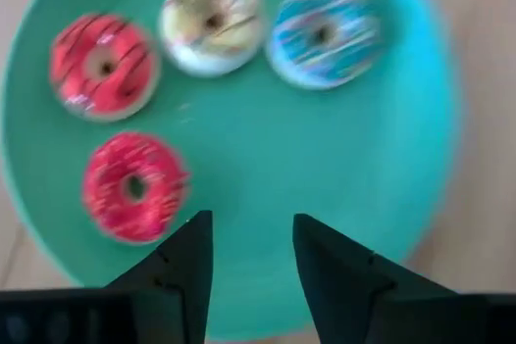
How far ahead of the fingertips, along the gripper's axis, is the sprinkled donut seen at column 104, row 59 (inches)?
approx. 2.2 inches
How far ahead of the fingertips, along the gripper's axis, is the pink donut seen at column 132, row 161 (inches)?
approx. 1.3 inches
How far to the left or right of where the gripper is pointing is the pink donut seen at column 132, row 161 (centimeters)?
left 5.1 centimeters
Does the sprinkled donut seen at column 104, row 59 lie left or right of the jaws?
left
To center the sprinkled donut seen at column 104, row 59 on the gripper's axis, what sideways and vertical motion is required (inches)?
left 2.6 inches / up 2.1 inches
